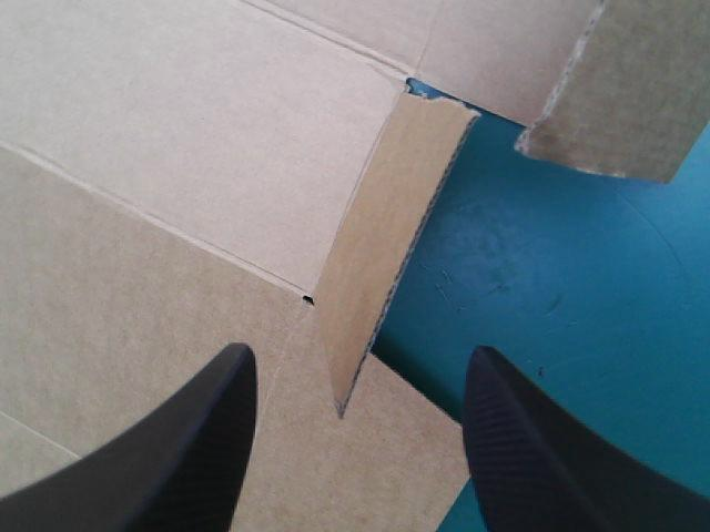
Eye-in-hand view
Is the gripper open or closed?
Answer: Open
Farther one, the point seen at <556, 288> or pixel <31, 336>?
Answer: pixel <31, 336>
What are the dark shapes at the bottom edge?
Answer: Gripper fingers
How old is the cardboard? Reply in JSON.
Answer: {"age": null, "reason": "can't tell from the photo"}
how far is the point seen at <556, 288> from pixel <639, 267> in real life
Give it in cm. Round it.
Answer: 3 centimeters
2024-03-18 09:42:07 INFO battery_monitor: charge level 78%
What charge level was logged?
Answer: 78%
